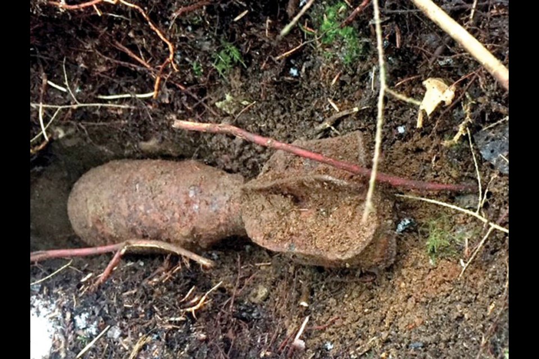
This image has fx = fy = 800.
I'd like to know the distance between the green sprout at (442,239) and the thin stick at (316,155). In meters, please. Tell me briefly.
Answer:
Roughly 0.106 m.
How long is the thin stick at (316,155) from one end to the other in meters? Tell me briefly.
Answer:
Roughly 0.217 m at its longest.
camera to the buried object at (241,208) distance pls
In meters, please. Tell me briefly.
Answer:
0.622 m from the camera.
Depth estimate for the thin stick at (316,155), please. In meters, please. Tell me briefly.
Answer:
Depth: 0.562 m.
Please compute the straight-line distance between the dry leaf at (434,97) and the buried object at (241,208). In meters, please. Tell me briefly.
Answer:
Looks like 0.172 m.
width of the thin stick at (316,155) in meters? Tell me briefly.
Answer:
0.005 m, roughly.
What width must the gripper clear to close on the green sprout at (442,239) in meters? Tell me briefly.
Answer:
Around 0.026 m, I'd say.
